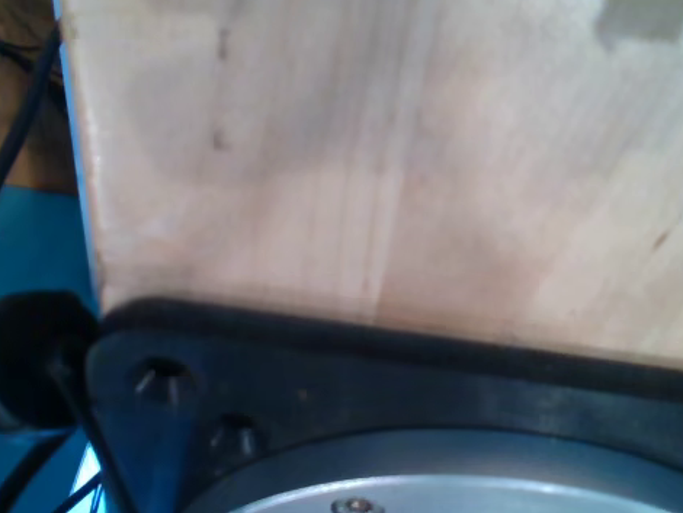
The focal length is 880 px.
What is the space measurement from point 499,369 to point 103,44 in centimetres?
7.1

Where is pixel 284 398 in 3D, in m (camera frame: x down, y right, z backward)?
(0.022, -0.009, -0.137)

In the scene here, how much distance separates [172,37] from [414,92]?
0.03m

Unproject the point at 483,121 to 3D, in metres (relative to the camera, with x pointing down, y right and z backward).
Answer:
(-0.016, 0.017, -0.104)

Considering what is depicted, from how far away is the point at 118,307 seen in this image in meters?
0.13

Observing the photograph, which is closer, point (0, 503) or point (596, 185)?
point (596, 185)

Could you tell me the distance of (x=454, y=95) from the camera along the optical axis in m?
0.10

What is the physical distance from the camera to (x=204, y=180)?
0.12m

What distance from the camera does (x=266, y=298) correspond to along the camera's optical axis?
0.424ft

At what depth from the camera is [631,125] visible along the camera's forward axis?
10.3 centimetres

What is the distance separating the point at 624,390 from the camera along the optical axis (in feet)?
0.42

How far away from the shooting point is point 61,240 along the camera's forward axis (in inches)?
41.11

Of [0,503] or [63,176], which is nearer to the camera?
[0,503]

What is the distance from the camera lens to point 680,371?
0.13 meters

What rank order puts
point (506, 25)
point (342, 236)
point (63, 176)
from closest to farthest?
point (506, 25), point (342, 236), point (63, 176)

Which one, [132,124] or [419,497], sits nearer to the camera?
[132,124]

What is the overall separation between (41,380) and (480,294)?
72 mm

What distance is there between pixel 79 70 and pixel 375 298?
0.168 ft

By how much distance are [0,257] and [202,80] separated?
1.00 meters

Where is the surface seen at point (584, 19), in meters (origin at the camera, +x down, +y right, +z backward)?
(-0.025, 0.025, -0.095)

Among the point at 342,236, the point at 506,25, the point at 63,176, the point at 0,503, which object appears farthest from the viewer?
the point at 63,176

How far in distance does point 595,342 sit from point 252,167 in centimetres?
5.6

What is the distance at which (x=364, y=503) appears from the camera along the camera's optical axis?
0.14 m
